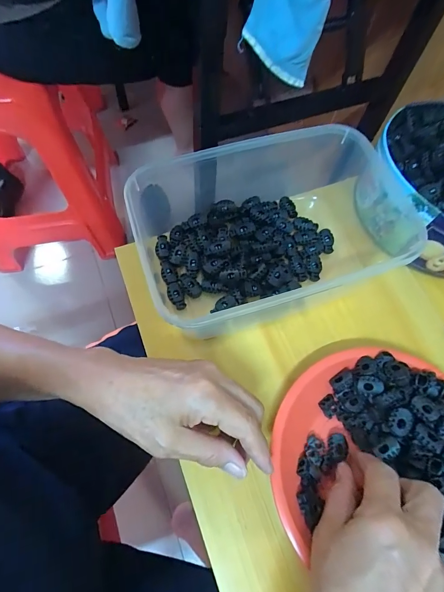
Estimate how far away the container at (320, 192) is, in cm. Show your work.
Edge pixels: (141, 266), (402, 186)
True size: about 28.3 cm
Apparent size = sqrt((402 - 141)^2 + (266 - 186)^2) = 273 px
Focal length: about 340 px
Depth = focal length * true size / apparent size = 340 * 28.3 / 273 = 35.2 cm
